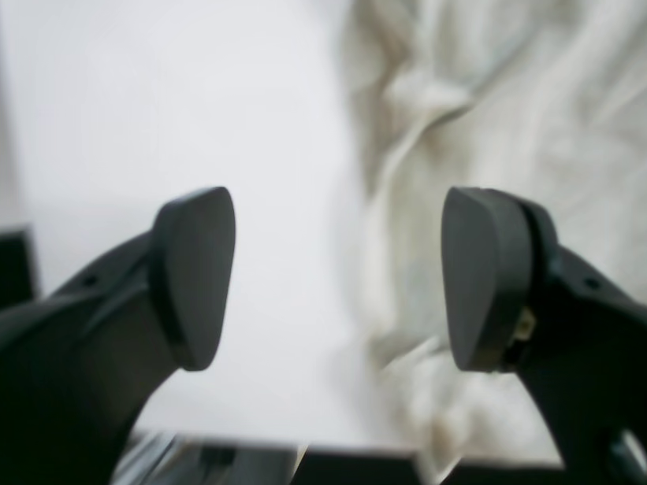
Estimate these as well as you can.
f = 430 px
**Question:** How far away does pixel (480, 213) sit from the point where this was shot in meters? Number only.
**Answer:** 0.086

**Question:** Depth of pixel (539, 243) from the viewer in meters? Number only.
**Answer:** 0.078

**Question:** Work out how far pixel (119, 87) is from pixel (96, 157). Give it in meters. Number only.
**Answer:** 0.051

**Question:** At what distance from the camera does pixel (256, 97) appear in meters? Number only.
**Answer:** 0.256

**Question:** Tell me the distance from the viewpoint to pixel (19, 158). Give it in meters. Number only.
**Answer:** 0.327

**Question:** Give me the difference in range between pixel (96, 157) and pixel (605, 43), the first being farther. Give it in meters. Number only.
**Answer:** 0.114

